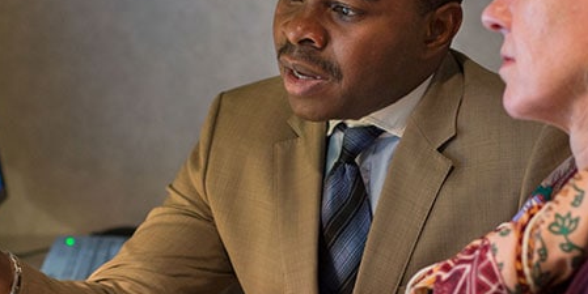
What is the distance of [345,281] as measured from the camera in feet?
6.26

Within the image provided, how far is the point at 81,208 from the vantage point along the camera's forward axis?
2.96 meters

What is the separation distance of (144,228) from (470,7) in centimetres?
112

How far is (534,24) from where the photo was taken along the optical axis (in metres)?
1.31

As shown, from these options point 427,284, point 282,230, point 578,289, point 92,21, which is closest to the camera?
point 578,289

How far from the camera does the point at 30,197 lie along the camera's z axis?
116 inches

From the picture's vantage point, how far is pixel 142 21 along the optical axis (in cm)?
289

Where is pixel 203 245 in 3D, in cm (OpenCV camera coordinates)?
(-14, 15, 200)

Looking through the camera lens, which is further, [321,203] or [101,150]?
[101,150]

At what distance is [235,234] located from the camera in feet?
6.43

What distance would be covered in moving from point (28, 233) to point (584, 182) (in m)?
1.95

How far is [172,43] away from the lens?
290 centimetres

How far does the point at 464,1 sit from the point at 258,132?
991mm

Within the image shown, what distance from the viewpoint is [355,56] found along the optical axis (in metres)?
1.92

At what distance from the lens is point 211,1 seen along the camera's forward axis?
2.88 meters

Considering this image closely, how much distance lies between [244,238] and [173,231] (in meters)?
0.12

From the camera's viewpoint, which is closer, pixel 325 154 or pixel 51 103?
pixel 325 154

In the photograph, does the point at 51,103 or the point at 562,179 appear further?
the point at 51,103

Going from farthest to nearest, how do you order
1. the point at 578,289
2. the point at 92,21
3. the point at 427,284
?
the point at 92,21
the point at 427,284
the point at 578,289

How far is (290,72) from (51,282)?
1.55 ft

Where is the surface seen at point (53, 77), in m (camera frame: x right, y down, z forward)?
(-0.53, -0.15, 2.90)

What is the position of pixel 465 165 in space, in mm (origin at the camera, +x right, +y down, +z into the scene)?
(239, 26, 1885)

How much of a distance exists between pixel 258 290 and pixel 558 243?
79 cm
